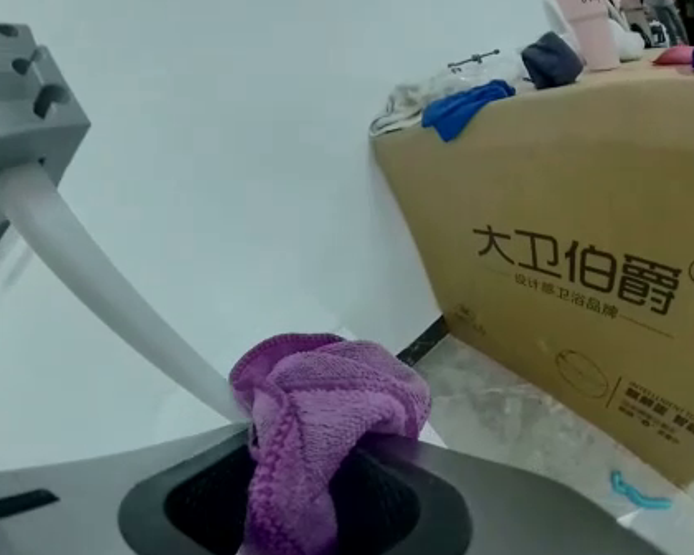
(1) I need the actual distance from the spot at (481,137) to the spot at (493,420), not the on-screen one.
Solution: Approximately 612 mm.
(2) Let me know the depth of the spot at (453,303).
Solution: I'd estimate 665 mm.
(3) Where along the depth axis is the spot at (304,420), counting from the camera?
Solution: About 82 mm.
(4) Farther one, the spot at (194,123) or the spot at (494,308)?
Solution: The spot at (494,308) is farther.
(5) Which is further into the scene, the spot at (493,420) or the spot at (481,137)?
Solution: The more distant is the spot at (493,420).
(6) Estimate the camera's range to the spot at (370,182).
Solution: 570 mm, roughly.
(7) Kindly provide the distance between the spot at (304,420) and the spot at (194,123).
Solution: Straight line: 523 mm.
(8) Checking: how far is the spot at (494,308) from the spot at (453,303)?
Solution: They're about 140 mm apart.
